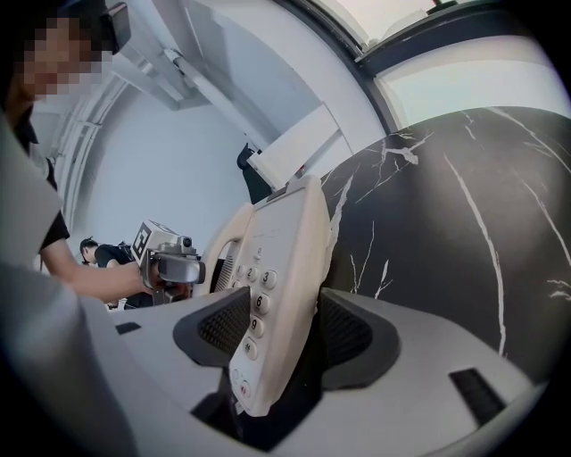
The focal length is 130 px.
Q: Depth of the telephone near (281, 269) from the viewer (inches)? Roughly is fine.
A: approx. 4 in
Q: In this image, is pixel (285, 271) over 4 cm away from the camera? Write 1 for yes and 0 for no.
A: 1
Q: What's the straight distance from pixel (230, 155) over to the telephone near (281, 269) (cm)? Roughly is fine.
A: approx. 161 cm
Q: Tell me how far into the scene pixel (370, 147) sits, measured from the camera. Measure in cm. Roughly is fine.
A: approx. 23 cm
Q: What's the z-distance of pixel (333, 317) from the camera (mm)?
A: approx. 70 mm
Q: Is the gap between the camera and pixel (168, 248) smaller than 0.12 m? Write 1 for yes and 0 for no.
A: 0
